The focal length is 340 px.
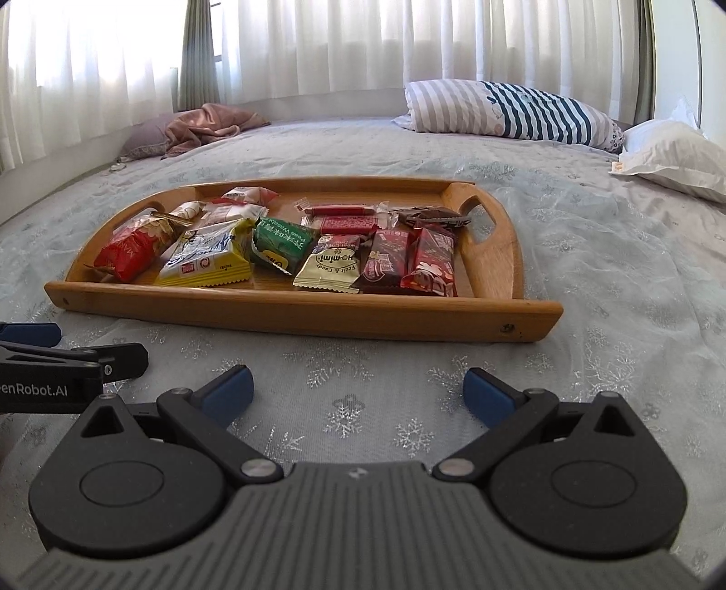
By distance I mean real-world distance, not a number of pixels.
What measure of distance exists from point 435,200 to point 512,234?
0.156 m

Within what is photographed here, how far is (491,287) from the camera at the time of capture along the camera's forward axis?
18.7cm

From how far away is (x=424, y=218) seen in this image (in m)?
0.260

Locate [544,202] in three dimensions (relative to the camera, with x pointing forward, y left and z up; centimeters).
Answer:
(31.8, -19.8, 9.5)

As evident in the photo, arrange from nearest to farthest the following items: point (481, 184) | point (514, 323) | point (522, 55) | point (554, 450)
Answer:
point (554, 450) → point (514, 323) → point (481, 184) → point (522, 55)

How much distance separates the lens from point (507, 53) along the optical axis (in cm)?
116.3

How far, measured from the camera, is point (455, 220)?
0.261m

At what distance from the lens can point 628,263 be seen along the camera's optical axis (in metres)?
0.230

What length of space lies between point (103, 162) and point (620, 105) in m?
2.333

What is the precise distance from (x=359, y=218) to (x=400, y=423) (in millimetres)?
194

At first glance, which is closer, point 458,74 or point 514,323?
point 514,323

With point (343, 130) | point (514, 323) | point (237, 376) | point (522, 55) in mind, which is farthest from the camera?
point (522, 55)

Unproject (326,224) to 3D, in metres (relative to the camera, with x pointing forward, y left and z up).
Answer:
(0.274, 0.028, 0.054)

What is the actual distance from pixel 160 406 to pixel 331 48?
168.3cm

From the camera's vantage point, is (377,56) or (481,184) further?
(377,56)

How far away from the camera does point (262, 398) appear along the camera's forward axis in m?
0.142

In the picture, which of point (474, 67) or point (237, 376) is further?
point (474, 67)

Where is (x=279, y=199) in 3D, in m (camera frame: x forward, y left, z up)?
(0.359, 0.090, 0.100)

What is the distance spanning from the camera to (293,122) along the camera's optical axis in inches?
54.86

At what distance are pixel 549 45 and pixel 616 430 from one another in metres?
1.765

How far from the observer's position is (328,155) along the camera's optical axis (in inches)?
23.71

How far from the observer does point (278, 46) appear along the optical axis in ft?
4.289

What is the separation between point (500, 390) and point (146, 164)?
3.728 ft
